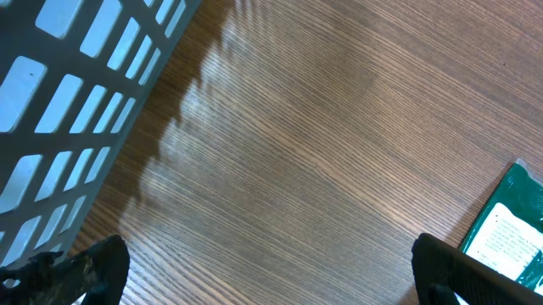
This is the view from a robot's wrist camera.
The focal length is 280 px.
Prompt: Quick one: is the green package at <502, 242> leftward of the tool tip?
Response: nope

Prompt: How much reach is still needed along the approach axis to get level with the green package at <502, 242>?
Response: About 4.6 in, forward only.

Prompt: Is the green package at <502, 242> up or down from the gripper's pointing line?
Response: Move down.

